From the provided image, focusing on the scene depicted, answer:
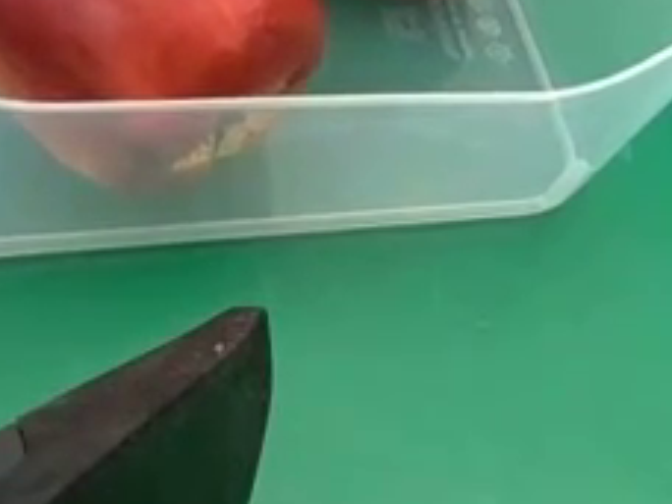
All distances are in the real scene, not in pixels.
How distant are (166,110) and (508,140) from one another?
0.247ft

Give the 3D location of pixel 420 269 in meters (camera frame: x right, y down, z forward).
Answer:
(0.021, 0.004, 0.232)

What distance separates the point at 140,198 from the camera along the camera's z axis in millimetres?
199

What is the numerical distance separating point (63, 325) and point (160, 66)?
6.3cm

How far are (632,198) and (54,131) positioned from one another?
15.7 centimetres

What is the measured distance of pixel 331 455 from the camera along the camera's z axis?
0.670ft

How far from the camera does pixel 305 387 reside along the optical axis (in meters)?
0.210

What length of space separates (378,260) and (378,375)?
0.096 ft

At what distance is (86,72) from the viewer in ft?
0.581

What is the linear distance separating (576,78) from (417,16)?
0.049 metres

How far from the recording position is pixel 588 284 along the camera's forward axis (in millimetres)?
240

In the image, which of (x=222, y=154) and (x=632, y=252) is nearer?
(x=222, y=154)

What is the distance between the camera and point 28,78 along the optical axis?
18.5 centimetres

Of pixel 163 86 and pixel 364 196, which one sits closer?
pixel 163 86

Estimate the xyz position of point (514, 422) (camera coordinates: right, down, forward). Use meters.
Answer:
(0.041, 0.039, 0.216)

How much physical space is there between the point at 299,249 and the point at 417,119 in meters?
0.053

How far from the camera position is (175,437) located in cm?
8.9

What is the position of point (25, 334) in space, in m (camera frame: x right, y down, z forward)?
(-0.062, 0.016, 0.204)

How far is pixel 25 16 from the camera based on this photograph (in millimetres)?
177

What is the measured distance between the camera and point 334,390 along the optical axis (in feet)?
0.693

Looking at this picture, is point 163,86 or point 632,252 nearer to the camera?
point 163,86
